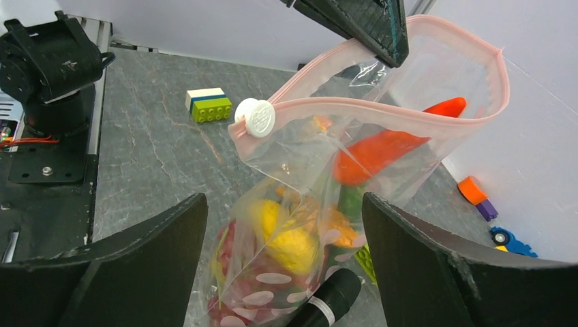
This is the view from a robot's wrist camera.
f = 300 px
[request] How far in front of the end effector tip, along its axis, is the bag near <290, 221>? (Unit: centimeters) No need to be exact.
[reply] 3 centimeters
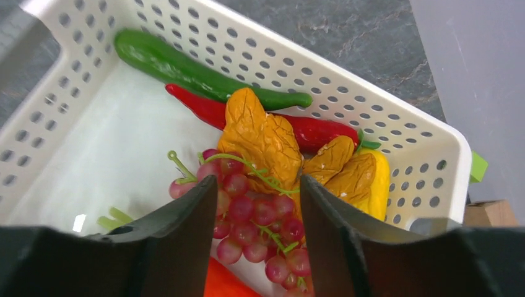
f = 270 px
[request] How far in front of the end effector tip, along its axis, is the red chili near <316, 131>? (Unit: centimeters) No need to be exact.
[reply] 7 centimeters
